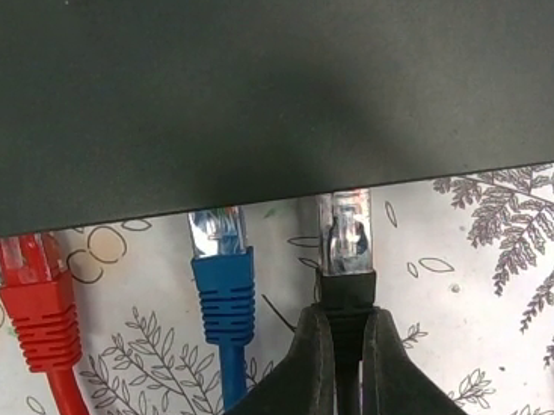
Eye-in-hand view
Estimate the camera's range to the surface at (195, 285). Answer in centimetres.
It's roughly 15.3 centimetres from the lens.
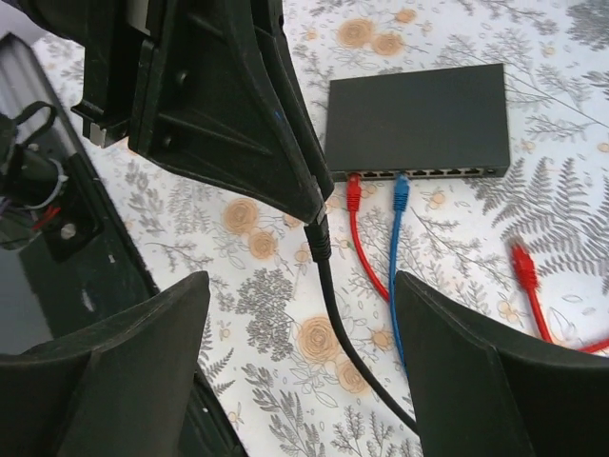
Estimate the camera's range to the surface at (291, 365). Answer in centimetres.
It's roughly 32.9 centimetres from the lens.
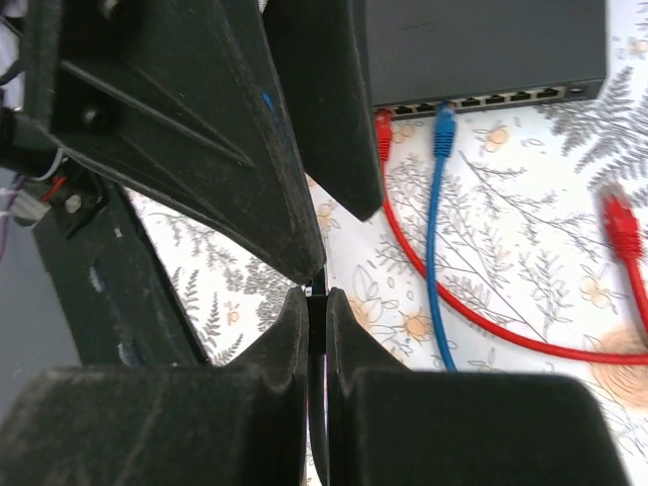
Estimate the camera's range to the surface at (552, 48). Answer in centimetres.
It's roughly 22.8 centimetres from the lens.
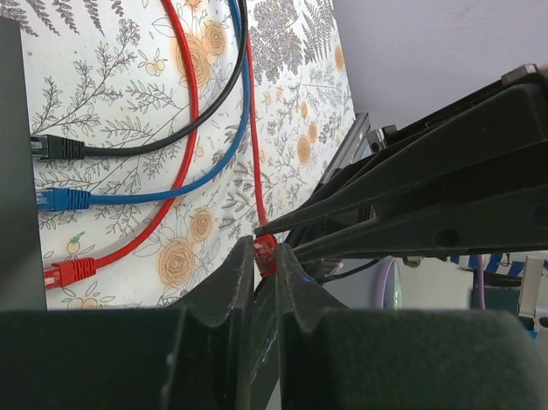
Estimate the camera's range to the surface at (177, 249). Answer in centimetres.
It's roughly 28.3 centimetres from the lens.
